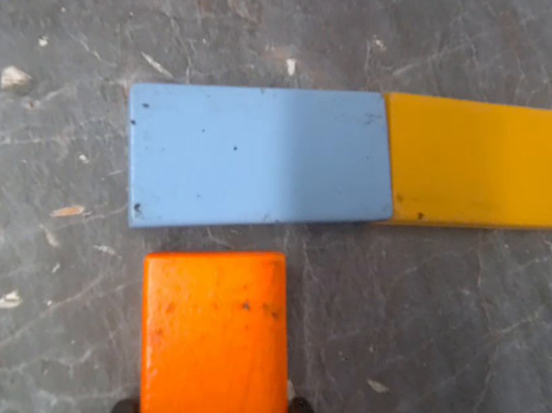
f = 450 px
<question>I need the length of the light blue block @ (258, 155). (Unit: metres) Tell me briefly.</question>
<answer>Probably 0.059 m.</answer>
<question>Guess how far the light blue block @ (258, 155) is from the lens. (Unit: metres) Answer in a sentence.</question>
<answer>The camera is 0.099 m from the light blue block @ (258, 155).</answer>
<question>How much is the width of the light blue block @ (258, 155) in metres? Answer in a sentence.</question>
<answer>My estimate is 0.028 m.</answer>
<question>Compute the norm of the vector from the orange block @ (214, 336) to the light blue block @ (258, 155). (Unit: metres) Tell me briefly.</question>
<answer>Straight line: 0.037 m.</answer>
